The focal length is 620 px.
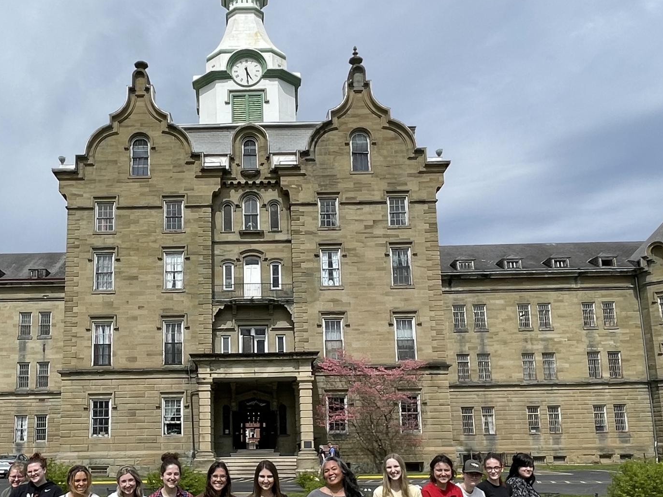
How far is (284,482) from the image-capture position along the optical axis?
1105 inches

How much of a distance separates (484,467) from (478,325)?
37320 millimetres

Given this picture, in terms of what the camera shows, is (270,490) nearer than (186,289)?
Yes

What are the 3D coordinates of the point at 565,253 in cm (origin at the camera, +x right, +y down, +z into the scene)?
(1751, 62, 5079)

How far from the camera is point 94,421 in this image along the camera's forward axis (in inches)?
1250

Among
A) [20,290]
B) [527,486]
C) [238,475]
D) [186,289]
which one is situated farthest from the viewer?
[20,290]

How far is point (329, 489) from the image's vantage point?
725cm

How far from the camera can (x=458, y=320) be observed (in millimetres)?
45455

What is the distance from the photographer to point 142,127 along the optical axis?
36926 mm

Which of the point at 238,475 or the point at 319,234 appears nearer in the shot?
the point at 238,475

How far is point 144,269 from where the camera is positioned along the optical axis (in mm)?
34630

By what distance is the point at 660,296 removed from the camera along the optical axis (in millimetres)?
44974

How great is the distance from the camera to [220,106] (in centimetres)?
5932

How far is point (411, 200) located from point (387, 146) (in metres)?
3.56

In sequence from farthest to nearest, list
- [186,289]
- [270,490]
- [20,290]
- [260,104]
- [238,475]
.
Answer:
1. [260,104]
2. [20,290]
3. [186,289]
4. [238,475]
5. [270,490]

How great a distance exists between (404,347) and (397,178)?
390 inches

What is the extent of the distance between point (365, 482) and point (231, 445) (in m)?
12.0

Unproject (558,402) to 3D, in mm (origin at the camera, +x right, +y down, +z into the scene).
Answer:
(15162, 10573, 43942)

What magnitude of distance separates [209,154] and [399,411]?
19.4m

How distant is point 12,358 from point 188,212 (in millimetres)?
18097

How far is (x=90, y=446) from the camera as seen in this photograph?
31310 millimetres

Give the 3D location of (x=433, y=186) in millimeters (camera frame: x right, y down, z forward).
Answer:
(5660, -3450, 37856)

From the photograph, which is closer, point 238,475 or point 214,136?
point 238,475
